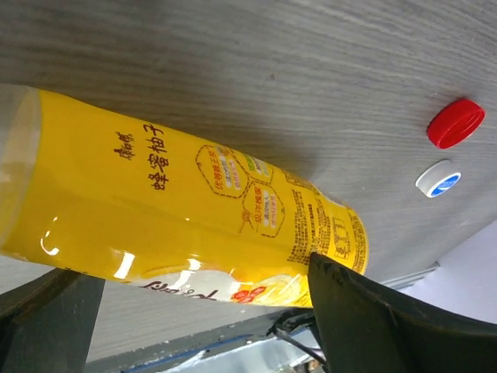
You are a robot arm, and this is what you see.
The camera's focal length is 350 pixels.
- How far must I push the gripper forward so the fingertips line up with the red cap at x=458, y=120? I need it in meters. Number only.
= 0.100
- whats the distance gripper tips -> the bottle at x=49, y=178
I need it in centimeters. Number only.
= 7.6
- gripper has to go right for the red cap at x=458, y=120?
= yes
